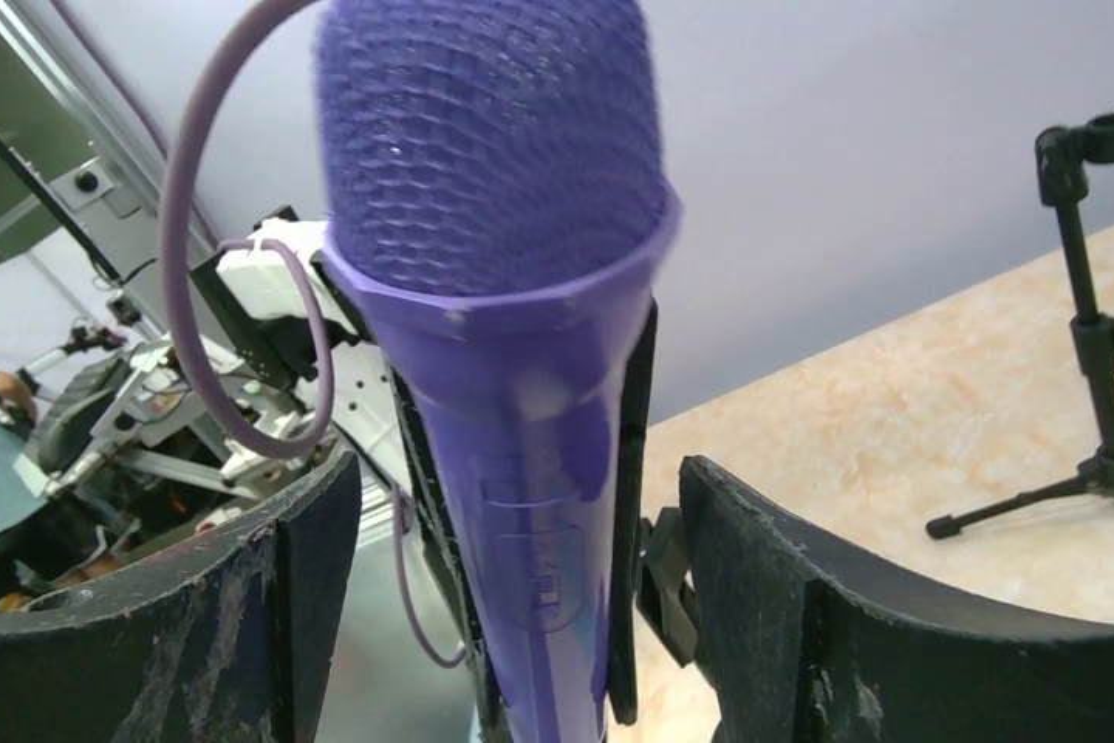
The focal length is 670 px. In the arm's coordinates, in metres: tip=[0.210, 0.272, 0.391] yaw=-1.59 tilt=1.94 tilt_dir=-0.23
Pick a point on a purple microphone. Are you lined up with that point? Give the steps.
Purple microphone: at (503, 220)
Spot straight below the gripper: (606, 599)
Gap right in the picture ≈ 0.030 m (measured parallel to the ground, though from here the point appears left of the landing spot)
Gap up in the picture ≈ -0.046 m (measured parallel to the ground, though from here the point appears above the landing spot)
Picture right, in the arm's axes = (cos(yaw), sin(yaw)) = (cos(-1.59), sin(-1.59)) = (-0.019, -1.000)
Picture up, in the arm's axes = (-sin(yaw), cos(yaw)) = (1.000, -0.019)
Move = gap right × picture right + gap up × picture up = 0.030 × (-0.019, -1.000) + (-0.046) × (1.000, -0.019) = (-0.047, -0.029) m
Target = tip + move = (0.210, 0.272) + (-0.047, -0.029) = (0.163, 0.243) m
Length of the move = √((-0.047)² + (-0.029)²) = 0.055 m
Lined up (within 0.02 m)? 0.055 ≥ 0.02, so no
